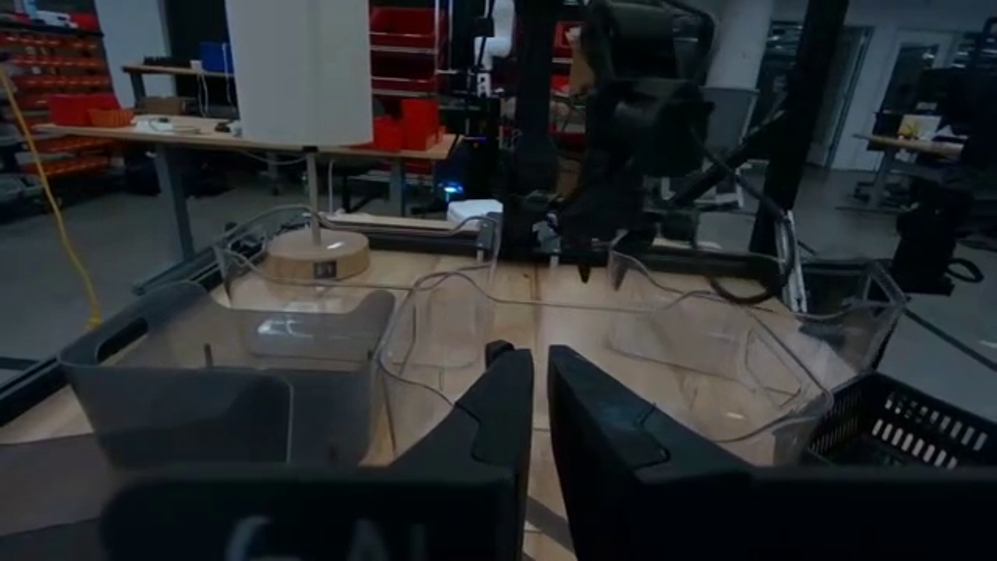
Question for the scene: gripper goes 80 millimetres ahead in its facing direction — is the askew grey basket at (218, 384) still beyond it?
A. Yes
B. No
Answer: A
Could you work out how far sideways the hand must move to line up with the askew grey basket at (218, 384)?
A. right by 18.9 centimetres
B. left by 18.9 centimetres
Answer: B
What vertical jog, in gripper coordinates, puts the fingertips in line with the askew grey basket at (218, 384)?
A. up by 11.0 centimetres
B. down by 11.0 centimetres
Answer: B
